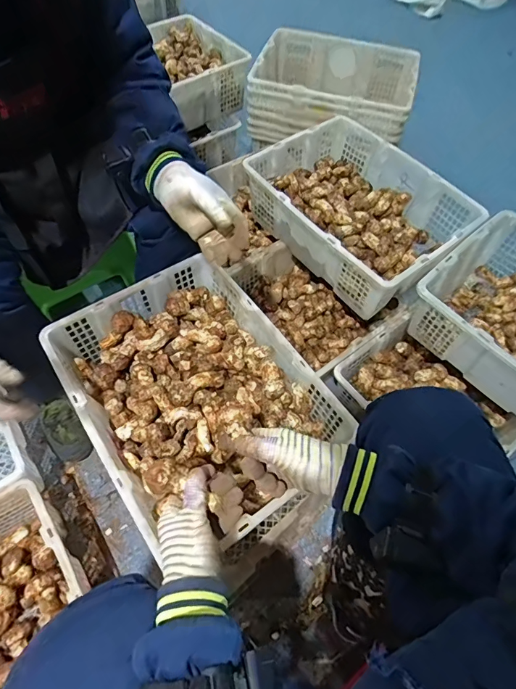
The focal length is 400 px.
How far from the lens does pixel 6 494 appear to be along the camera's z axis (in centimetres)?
73.0

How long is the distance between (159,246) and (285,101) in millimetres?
691

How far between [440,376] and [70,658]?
0.832 meters

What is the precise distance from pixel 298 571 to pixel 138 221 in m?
0.759

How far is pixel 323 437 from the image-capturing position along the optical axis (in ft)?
2.295

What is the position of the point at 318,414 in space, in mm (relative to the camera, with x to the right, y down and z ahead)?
(106, 123, 707)

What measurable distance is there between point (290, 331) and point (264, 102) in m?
0.767

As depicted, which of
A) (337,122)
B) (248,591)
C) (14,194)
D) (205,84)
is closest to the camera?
(14,194)

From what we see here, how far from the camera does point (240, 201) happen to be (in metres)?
1.186

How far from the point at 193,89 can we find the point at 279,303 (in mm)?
732

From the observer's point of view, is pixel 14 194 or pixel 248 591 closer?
pixel 14 194

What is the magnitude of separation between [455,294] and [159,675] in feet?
3.086

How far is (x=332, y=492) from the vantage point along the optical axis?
0.467 m

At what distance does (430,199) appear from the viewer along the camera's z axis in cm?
100.2

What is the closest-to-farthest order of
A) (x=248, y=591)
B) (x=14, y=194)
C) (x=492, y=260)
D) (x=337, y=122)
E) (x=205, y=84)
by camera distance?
(x=14, y=194)
(x=248, y=591)
(x=492, y=260)
(x=337, y=122)
(x=205, y=84)

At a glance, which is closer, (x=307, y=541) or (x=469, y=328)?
(x=469, y=328)

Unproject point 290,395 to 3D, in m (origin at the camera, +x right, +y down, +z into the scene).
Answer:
(0.057, 0.089, 0.700)

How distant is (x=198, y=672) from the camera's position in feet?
1.132

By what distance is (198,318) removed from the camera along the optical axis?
32.98 inches

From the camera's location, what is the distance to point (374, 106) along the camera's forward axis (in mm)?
1105

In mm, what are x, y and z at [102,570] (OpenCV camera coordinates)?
(-315, 458, 815)

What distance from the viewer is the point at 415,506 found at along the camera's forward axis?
41.6cm

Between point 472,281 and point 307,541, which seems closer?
point 307,541
